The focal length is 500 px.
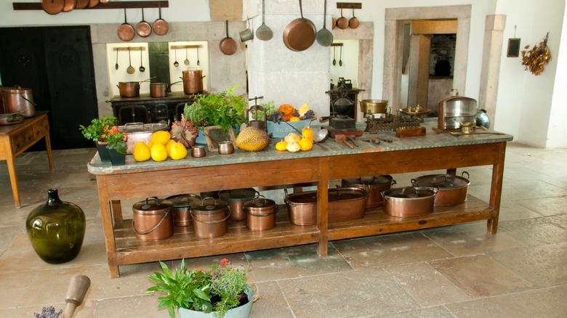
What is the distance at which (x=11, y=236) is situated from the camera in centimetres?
501

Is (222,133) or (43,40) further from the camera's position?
(43,40)

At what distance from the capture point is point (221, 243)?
13.5ft

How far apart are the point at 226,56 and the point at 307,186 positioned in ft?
14.1

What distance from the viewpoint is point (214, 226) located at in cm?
418

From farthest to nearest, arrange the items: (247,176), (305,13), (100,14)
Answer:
(100,14)
(305,13)
(247,176)

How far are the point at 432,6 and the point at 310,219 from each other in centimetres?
614

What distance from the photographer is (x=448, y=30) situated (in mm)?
12305

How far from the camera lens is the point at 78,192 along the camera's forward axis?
645cm

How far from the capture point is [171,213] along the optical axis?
167 inches

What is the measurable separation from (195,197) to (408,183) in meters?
3.14

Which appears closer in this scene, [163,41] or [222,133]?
[222,133]

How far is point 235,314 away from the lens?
10.1 ft

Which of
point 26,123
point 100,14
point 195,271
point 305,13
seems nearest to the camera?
point 195,271

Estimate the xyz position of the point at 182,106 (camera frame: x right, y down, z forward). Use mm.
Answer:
(-1779, -925, 8852)

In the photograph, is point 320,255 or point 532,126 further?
point 532,126

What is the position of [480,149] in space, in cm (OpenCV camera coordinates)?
(183, -8, 468)

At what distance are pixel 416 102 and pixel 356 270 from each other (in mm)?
9474

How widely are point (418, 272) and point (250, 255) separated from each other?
145 centimetres

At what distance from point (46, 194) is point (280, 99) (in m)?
3.37

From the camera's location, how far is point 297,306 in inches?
143

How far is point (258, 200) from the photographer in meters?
4.45

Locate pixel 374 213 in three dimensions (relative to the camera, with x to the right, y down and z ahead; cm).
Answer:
(86, 51, 478)
